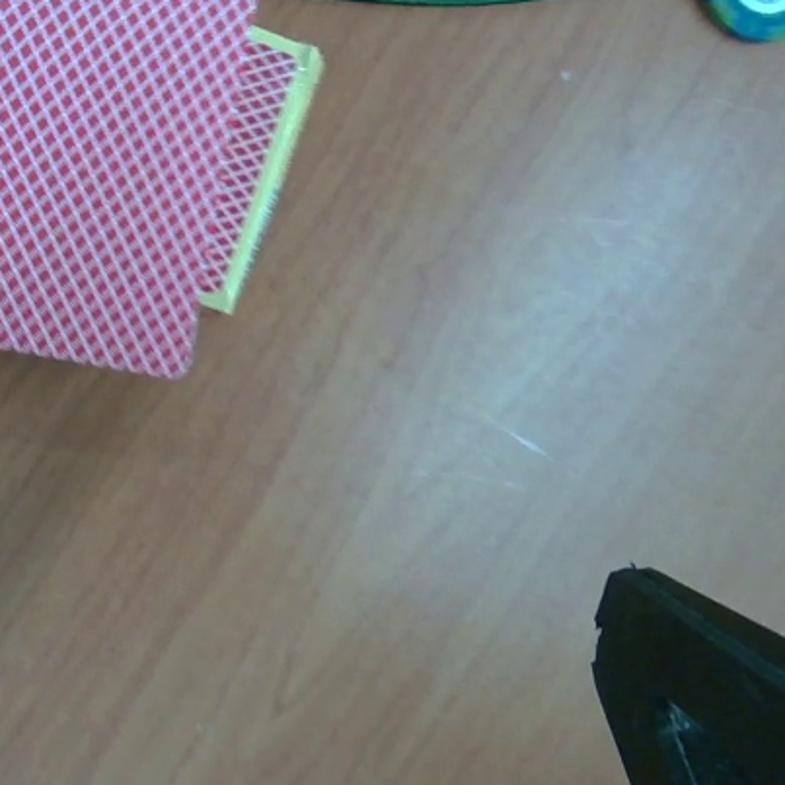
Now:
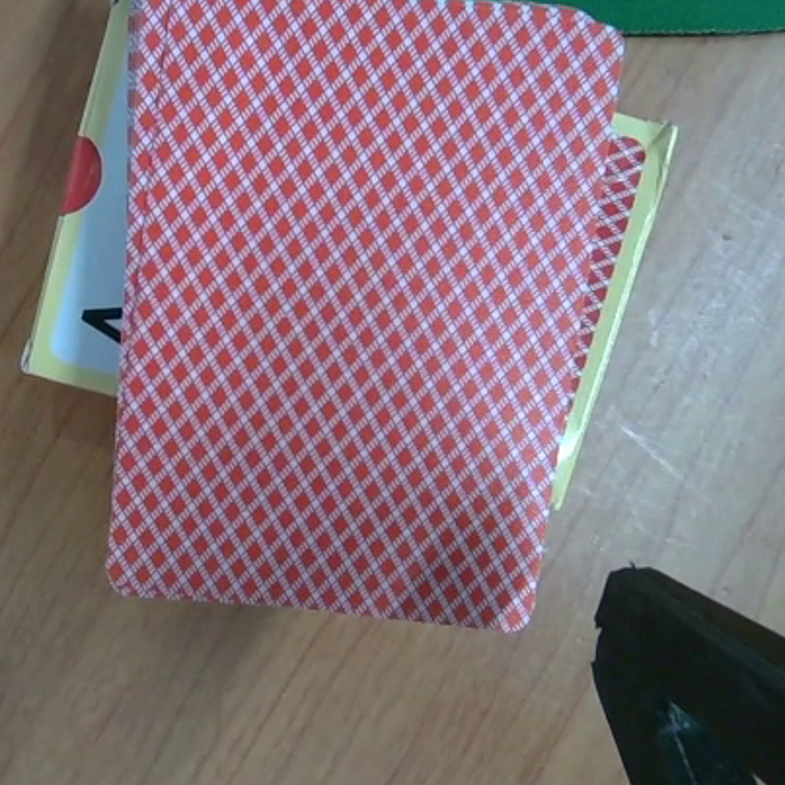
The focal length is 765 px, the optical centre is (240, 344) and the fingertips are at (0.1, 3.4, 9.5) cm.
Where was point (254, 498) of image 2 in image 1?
out of view
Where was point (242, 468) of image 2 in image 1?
out of view
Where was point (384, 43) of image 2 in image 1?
out of view
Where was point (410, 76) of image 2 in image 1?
out of view
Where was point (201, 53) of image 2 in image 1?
out of view
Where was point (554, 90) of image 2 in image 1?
[212, 3]
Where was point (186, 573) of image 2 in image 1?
out of view
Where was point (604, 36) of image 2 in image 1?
out of view
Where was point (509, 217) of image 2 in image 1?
[178, 84]
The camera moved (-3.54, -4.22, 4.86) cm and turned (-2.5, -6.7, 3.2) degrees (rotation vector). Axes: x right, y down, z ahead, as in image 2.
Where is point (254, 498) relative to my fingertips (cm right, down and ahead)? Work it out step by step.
In image 1: out of view, so can't triangulate
Depth by eye ~ 10.9 cm
Right of the camera = (x - centre x) * depth / focal length = (254 - 240) * 10.9 / 765 = 0.2 cm
Down from the camera = (y - centre y) * depth / focal length = (498 - 344) * 10.9 / 765 = 2.2 cm
Offset = (right, down, depth) - fingertips = (0.2, 2.2, 10.9) - (0.1, 3.4, 9.5) = (0.1, -1.2, 1.4) cm
Between the fingers? no
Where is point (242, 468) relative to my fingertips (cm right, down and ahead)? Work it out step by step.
In image 1: out of view, so can't triangulate
Depth by eye ~ 10.9 cm
Right of the camera = (x - centre x) * depth / focal length = (242 - 240) * 10.9 / 765 = 0.0 cm
Down from the camera = (y - centre y) * depth / focal length = (468 - 344) * 10.9 / 765 = 1.8 cm
Offset = (right, down, depth) - fingertips = (0.0, 1.8, 10.9) - (0.1, 3.4, 9.5) = (-0.1, -1.6, 1.4) cm
Between the fingers? no
